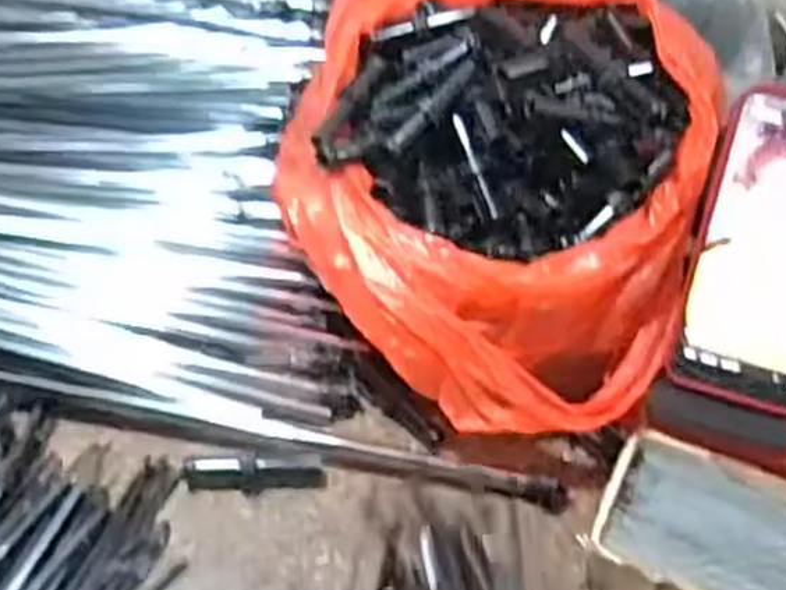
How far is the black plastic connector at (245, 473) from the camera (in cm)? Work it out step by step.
Edge pixels: (181, 475), (326, 475)
Physical span ≈ 7.9 cm
Span in the image = 326 - 181 = 145 px
Focal length ≈ 1010 px
Depth = focal length · physical span / span in the image = 1010 · 7.9 / 145 = 55.0 cm
